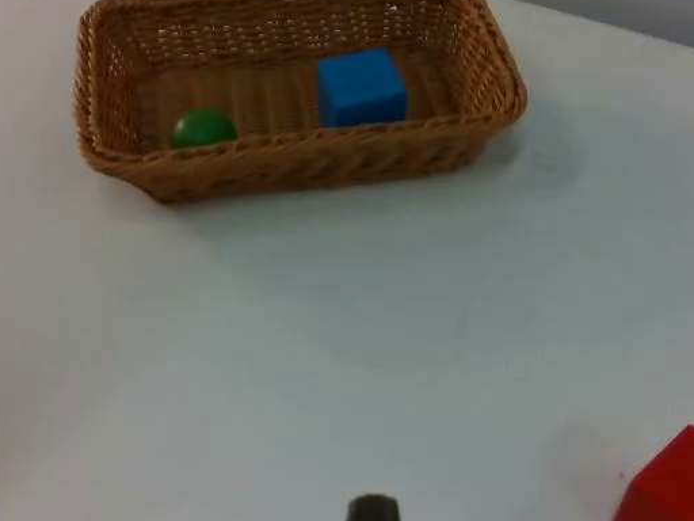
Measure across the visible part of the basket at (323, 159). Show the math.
Actual span ≈ 29.4 cm
Edges: (74, 105), (517, 69)
Span in pixels = sqrt((517 - 74)^2 + (105 - 69)^2) = 444 px
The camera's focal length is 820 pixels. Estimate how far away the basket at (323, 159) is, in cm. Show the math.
Depth = focal length * actual span / span in pixels = 820 * 29.4 / 444 = 54.3 cm
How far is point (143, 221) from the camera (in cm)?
56.3
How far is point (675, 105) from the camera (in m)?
0.642
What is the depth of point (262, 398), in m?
0.469
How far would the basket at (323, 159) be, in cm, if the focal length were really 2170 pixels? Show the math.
Depth = focal length * actual span / span in pixels = 2170 * 29.4 / 444 = 143.7 cm
